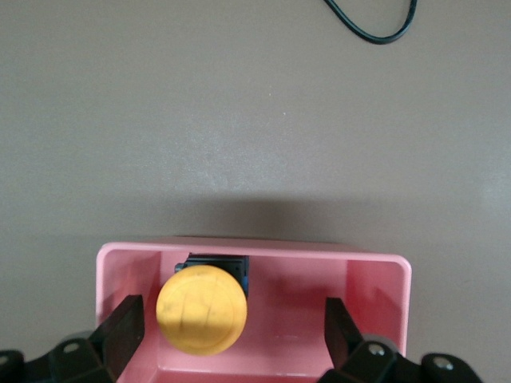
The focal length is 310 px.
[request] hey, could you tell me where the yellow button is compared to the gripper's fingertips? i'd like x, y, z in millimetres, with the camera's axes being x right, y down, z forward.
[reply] (-12, -13, -37)
